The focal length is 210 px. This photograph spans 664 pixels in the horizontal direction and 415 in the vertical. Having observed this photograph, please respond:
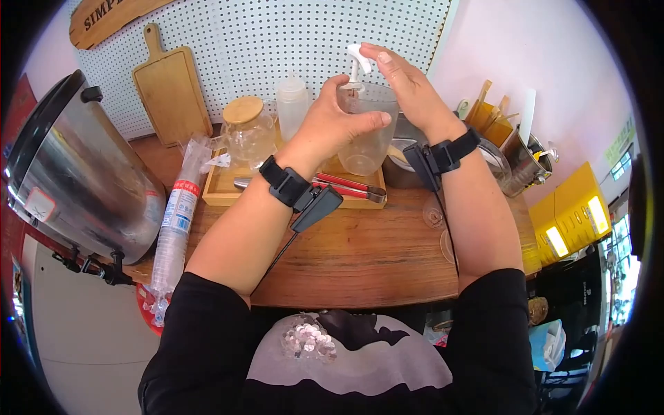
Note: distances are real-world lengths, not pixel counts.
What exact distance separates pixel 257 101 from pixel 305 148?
263mm

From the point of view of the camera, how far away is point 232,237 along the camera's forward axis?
22.3 cm

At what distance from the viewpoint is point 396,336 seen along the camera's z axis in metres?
0.217

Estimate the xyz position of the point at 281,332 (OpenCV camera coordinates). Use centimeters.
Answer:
(-4.5, 14.6, 21.6)

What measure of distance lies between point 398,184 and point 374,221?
0.107 meters

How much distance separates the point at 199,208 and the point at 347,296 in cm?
35.3

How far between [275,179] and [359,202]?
22.8 cm

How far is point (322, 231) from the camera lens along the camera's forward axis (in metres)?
0.415

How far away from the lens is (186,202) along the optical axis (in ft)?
1.218

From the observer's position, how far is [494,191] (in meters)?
0.186

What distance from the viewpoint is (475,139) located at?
194 millimetres

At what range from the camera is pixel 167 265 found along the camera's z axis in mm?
308

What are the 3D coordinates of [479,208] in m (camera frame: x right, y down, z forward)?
(0.184, 0.002, 0.196)

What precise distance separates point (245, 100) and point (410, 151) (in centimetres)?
34.6

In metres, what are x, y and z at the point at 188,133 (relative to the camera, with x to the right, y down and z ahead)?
(-0.357, -0.202, 0.473)

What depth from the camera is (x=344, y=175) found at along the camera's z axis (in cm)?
44.6

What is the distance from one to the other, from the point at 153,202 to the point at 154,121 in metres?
0.262

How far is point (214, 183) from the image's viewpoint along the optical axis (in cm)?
43.3
